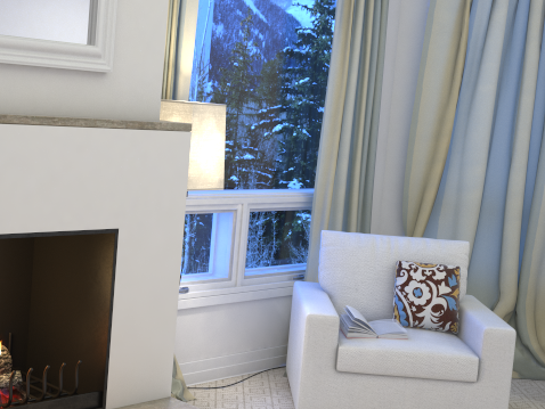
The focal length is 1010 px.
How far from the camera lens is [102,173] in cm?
318

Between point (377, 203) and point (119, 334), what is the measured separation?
7.00ft

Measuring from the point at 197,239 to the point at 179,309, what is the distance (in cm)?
30

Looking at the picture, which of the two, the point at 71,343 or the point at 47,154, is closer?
the point at 47,154

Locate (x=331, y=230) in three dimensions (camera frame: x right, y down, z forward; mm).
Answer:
(248, 111, 4323)

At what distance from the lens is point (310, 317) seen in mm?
3820

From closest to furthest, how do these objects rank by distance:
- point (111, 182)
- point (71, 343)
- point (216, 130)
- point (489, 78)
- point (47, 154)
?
point (47, 154)
point (111, 182)
point (71, 343)
point (216, 130)
point (489, 78)

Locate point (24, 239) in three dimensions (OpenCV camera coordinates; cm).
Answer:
(-88, 13, 354)

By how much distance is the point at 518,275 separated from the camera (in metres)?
5.12

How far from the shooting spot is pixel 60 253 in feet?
11.4

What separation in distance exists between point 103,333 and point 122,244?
31 centimetres

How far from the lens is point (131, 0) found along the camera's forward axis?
3.30 metres

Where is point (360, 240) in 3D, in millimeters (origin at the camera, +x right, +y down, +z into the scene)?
(370, 153, 4282)

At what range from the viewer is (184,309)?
4.22 meters

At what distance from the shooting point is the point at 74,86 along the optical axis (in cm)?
318

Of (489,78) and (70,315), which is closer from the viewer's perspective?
(70,315)

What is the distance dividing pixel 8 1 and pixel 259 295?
6.63 feet

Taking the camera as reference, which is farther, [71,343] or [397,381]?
[397,381]

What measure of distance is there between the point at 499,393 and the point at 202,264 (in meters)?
1.31

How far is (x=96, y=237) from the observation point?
131 inches

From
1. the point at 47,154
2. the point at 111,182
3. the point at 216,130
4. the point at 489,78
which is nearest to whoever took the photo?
the point at 47,154

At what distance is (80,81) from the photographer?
3.19m

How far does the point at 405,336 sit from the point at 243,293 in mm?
840
